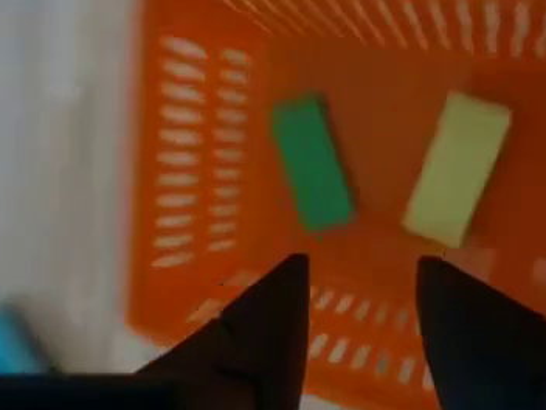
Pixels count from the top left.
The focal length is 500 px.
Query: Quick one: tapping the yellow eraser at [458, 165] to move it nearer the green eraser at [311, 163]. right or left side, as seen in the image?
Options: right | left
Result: right
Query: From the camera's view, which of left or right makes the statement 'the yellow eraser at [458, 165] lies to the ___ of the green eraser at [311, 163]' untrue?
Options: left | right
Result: left
